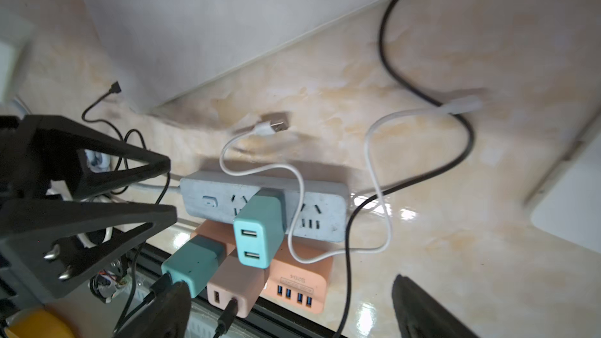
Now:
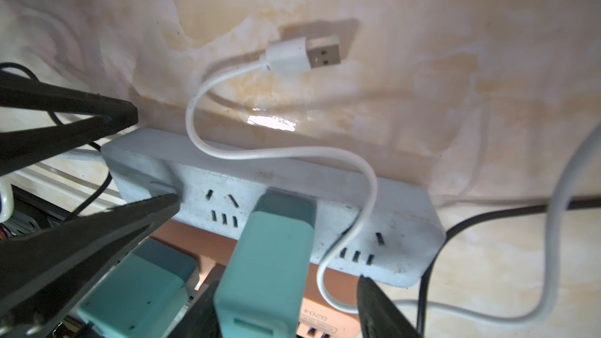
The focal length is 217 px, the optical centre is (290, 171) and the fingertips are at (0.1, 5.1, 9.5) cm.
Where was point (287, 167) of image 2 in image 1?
[271, 179]
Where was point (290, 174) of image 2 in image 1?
[272, 182]
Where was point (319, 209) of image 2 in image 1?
[286, 196]
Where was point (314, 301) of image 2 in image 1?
[293, 265]
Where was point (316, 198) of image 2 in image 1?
[283, 190]
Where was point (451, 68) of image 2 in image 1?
[332, 123]
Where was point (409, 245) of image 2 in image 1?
[332, 210]
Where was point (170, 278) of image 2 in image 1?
[209, 252]
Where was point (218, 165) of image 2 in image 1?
[236, 181]
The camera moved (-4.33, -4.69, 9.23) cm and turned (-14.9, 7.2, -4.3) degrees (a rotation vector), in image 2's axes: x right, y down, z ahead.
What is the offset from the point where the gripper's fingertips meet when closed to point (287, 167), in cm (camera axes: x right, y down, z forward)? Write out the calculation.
Same point in image 1: (271, 179)
Lens distortion: small
Without the rotation = (271, 179) rotated by (14.9, -7.2, 4.3) degrees = (244, 119)
Shift in y = 119 - 167 = -48 px
Pixels from centre = 119 - 171 = -52 px
Depth = (focal length · move down - pixels from centre · move ahead) / shift = (217 · (-4.69) - (-52) · 9.23) / (-48) = (-1017.73 - (-479.96)) / (-48) = -537.77 / (-48) = 11.2 cm
Right of the camera = (x - centre x) · depth / focal length = (287 - 290) · 11.2 / 217 = -0.2 cm
Down from the camera = (y - centre y) · depth / focal length = (167 - 171) · 11.2 / 217 = -0.2 cm
Offset = (right, down, depth) - fingertips = (-0.2, -0.2, 11.2) - (0.1, 5.1, 9.5) = (-0.3, -5.3, 1.7) cm
If I closed now, would that point be between the fingertips? no
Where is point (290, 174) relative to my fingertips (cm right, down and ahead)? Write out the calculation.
Same point in image 1: (272, 182)
Lens distortion: small
Without the rotation = (272, 182) rotated by (14.9, -7.2, 4.3) degrees = (245, 122)
Shift in y = 122 - 174 = -52 px
Pixels from centre = 122 - 171 = -49 px
Depth = (focal length · move down - pixels from centre · move ahead) / shift = (217 · (-4.69) - (-49) · 9.23) / (-52) = (-1017.73 - (-452.27)) / (-52) = -565.46 / (-52) = 10.9 cm
Right of the camera = (x - centre x) · depth / focal length = (290 - 290) · 10.9 / 217 = 0.0 cm
Down from the camera = (y - centre y) · depth / focal length = (174 - 171) · 10.9 / 217 = 0.2 cm
Offset = (right, down, depth) - fingertips = (0.0, 0.2, 10.9) - (0.1, 5.1, 9.5) = (-0.1, -4.9, 1.4) cm
If I closed now, would that point be between the fingertips? no
